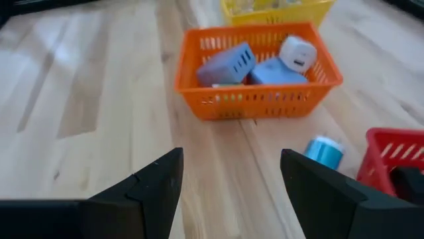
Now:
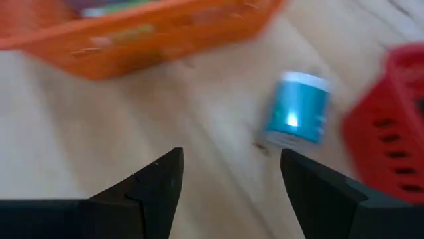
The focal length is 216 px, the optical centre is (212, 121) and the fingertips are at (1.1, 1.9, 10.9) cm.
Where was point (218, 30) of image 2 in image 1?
[278, 106]
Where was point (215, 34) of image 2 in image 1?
[275, 108]
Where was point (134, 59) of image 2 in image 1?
[227, 112]
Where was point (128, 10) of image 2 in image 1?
[232, 87]
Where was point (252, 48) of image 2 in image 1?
[296, 120]
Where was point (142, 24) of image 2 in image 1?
[238, 95]
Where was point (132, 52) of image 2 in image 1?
[227, 108]
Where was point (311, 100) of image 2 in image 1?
[327, 155]
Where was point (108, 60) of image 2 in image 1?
[215, 110]
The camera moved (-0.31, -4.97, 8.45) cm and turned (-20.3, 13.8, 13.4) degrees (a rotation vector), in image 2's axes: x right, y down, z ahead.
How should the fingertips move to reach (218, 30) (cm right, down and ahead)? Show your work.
In image 1: (278, 106)
Lens distortion: small
Without the rotation = (278, 106) rotated by (20.3, -13.8, -13.4) degrees = (213, 16)
Disparity in y = 16 − 30 = -14 px
Pixels from centre = 16 − 121 = -105 px
Depth = (focal length × move down − pixels from centre × move ahead) / disparity = (216 × (-4.97) − (-105) × 8.45) / (-14) = (-1073.52 − (-887.25)) / (-14) = -186.27 / (-14) = 13.3 cm
Right of the camera = (x − centre x) × depth / focal length = (218 − 212) × 13.3 / 216 = 0.4 cm
Down from the camera = (y − centre y) × depth / focal length = (30 − 121) × 13.3 / 216 = -5.6 cm
Offset = (right, down, depth) − fingertips = (0.4, -5.6, 13.3) − (1.1, 1.9, 10.9) = (-0.7, -7.5, 2.4) cm
Between the fingers? no
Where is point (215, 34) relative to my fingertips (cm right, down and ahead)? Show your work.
In image 1: (275, 108)
Lens distortion: small
Without the rotation = (275, 108) rotated by (20.3, -13.8, -13.4) degrees = (210, 19)
Disparity in y = 19 − 34 = -15 px
Pixels from centre = 19 − 121 = -102 px
Depth = (focal length × move down − pixels from centre × move ahead) / disparity = (216 × (-4.97) − (-102) × 8.45) / (-15) = (-1073.52 − (-861.9)) / (-15) = -211.62 / (-15) = 14.1 cm
Right of the camera = (x − centre x) × depth / focal length = (215 − 212) × 14.1 / 216 = 0.2 cm
Down from the camera = (y − centre y) × depth / focal length = (34 − 121) × 14.1 / 216 = -5.7 cm
Offset = (right, down, depth) − fingertips = (0.2, -5.7, 14.1) − (1.1, 1.9, 10.9) = (-0.9, -7.6, 3.2) cm
Between the fingers? no
